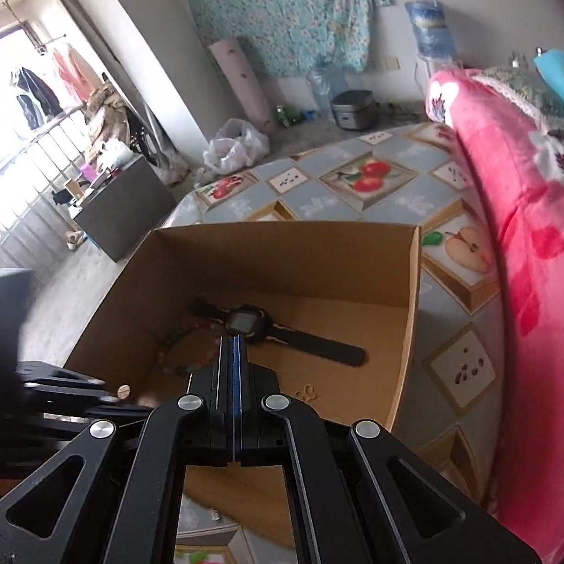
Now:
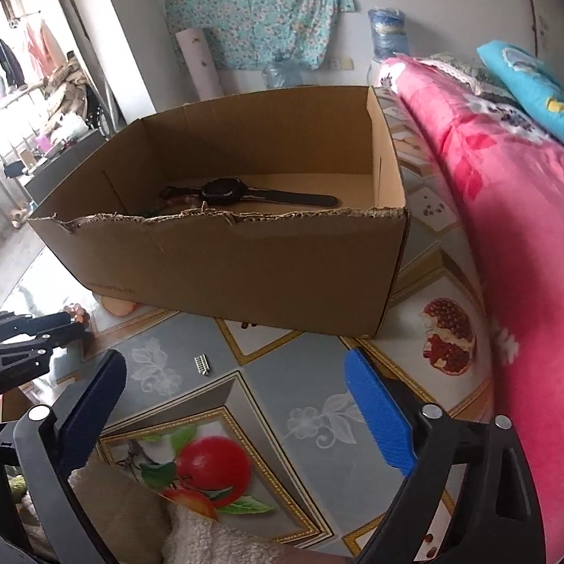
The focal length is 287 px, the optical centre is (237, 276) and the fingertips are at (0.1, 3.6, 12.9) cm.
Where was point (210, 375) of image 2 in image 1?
[219, 522]
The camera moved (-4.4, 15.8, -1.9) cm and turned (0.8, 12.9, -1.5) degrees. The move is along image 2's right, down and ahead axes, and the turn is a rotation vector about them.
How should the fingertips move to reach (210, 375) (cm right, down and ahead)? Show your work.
In image 1: (219, 522)
Lens distortion: too large to triangulate
Estimated depth ≈ 19.7 cm
Right of the camera ≈ -2.0 cm
Down from the camera ≈ 7.2 cm
From the fingertips = (right, down, depth) - fingertips = (-2.0, 7.2, 19.7) - (0.1, 3.6, 12.9) = (-2.1, 3.6, 6.8) cm
Between the fingers? no
